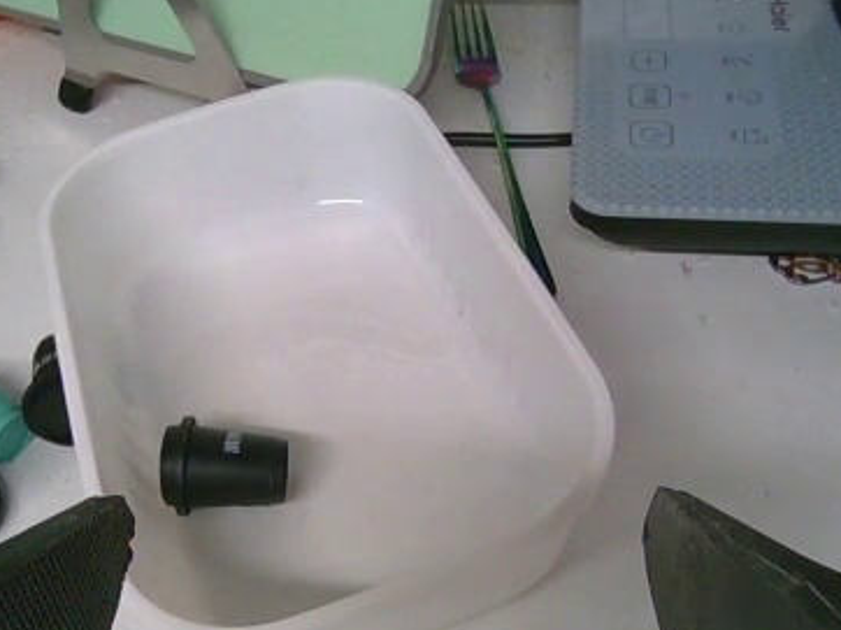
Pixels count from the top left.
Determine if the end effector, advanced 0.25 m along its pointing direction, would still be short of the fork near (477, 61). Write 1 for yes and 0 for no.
1
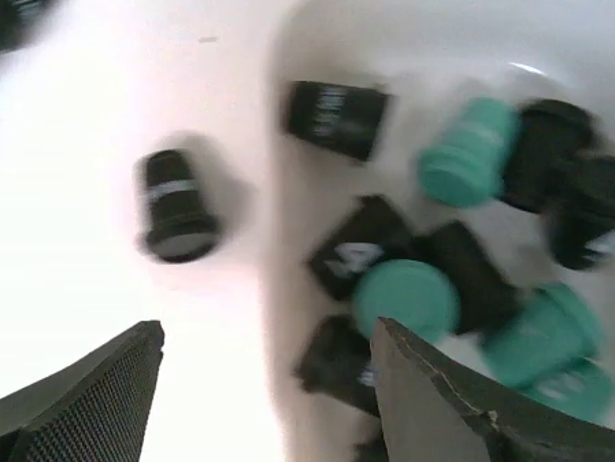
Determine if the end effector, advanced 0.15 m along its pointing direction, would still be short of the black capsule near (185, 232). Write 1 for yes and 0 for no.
0
